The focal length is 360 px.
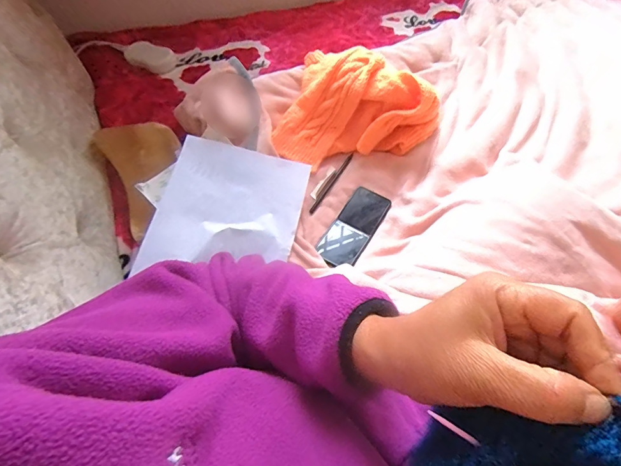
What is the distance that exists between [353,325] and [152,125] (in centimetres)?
63.1

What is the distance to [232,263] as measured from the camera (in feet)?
1.12

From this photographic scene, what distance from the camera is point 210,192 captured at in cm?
60.1

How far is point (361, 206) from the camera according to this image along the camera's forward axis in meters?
0.64

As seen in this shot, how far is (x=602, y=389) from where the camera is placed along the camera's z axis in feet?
0.47

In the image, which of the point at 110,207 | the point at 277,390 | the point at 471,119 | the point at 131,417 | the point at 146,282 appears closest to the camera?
the point at 131,417

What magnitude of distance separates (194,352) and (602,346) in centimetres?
22.7

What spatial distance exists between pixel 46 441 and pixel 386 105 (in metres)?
0.62

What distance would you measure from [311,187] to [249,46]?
18.61 inches

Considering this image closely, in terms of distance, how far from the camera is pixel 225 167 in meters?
0.62

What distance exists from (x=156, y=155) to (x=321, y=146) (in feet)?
0.99

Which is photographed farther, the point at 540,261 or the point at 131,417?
the point at 540,261

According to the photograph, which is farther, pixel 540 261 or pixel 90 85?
pixel 90 85

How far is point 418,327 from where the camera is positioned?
18.2 centimetres

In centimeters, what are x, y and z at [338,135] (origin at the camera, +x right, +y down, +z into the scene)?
(5.6, -18.6, 68.8)

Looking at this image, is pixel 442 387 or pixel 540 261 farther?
pixel 540 261

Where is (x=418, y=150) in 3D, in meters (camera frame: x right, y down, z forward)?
(0.213, -0.160, 0.686)

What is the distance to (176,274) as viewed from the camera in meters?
0.30

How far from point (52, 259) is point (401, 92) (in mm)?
553

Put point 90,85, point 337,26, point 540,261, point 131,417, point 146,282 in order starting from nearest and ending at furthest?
point 131,417 → point 146,282 → point 540,261 → point 90,85 → point 337,26

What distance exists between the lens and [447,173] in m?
0.62

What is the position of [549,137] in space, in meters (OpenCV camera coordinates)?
(0.487, -0.194, 0.685)

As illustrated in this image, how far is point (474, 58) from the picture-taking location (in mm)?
812
